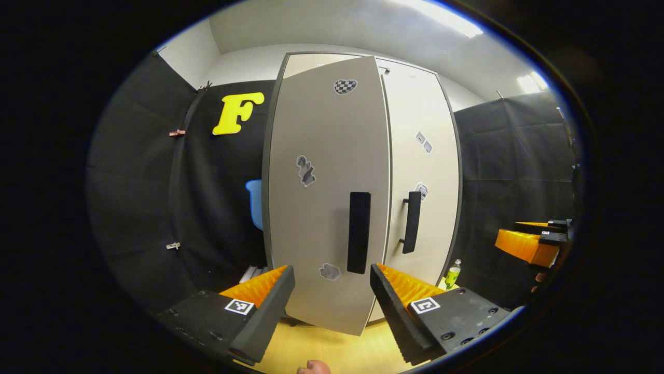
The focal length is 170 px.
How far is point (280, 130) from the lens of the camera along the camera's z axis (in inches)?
13.54

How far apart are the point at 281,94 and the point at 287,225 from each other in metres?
0.365

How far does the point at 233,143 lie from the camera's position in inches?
30.37

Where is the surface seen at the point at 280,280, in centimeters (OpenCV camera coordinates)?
(-4.1, 8.3, 11.2)

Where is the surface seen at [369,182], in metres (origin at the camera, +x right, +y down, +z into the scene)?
(0.057, -0.012, 0.250)

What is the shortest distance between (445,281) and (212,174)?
4.435ft

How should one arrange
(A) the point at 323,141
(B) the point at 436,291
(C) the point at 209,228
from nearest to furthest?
(B) the point at 436,291 < (A) the point at 323,141 < (C) the point at 209,228

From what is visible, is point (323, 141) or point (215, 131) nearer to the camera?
point (323, 141)

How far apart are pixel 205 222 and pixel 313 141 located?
819mm

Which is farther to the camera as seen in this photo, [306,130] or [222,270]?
[222,270]

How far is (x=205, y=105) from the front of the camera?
2.232 ft

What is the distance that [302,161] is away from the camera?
314 mm

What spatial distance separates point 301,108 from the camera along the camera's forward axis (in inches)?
12.52

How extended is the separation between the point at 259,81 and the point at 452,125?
1107 mm

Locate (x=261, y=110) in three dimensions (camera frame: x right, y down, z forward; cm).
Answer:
(-41.7, -52.6, 81.2)

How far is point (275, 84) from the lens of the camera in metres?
0.362

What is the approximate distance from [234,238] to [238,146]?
0.579m

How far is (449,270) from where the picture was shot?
0.551 metres

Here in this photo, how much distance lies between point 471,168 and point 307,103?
3.447 feet

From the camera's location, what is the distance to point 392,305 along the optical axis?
0.073 meters

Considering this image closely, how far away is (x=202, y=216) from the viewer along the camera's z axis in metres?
0.686

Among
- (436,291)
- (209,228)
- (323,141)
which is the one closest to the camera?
(436,291)

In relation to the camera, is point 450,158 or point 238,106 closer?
point 450,158
